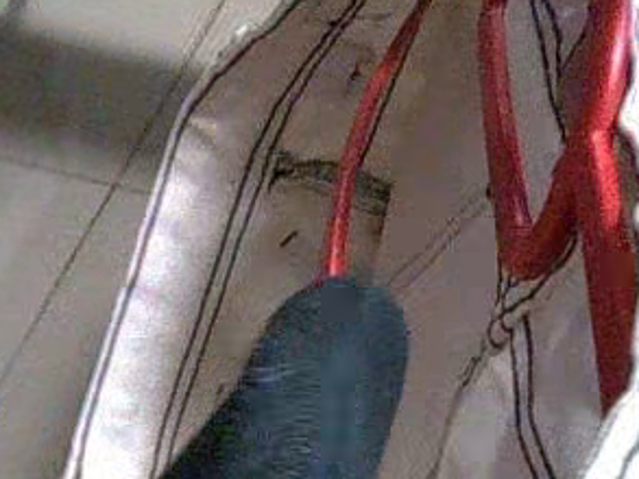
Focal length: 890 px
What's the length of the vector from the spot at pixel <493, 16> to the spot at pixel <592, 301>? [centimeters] approx. 8.1 cm
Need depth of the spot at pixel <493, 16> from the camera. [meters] approx. 0.158 m
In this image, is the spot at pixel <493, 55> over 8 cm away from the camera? yes
